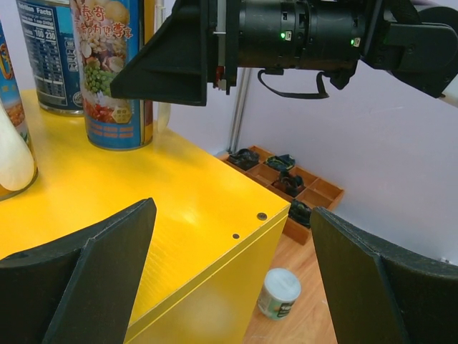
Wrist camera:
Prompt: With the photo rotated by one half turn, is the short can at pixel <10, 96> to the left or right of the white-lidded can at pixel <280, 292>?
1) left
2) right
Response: 2) right

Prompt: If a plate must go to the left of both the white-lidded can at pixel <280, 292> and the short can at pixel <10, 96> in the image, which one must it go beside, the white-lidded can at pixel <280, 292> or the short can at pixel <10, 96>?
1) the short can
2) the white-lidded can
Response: 1) the short can

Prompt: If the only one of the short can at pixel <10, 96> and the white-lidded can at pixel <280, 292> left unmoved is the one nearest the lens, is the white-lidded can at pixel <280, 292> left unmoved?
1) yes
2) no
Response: 2) no

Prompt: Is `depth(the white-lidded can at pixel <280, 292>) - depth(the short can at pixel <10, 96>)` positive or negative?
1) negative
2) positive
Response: 2) positive

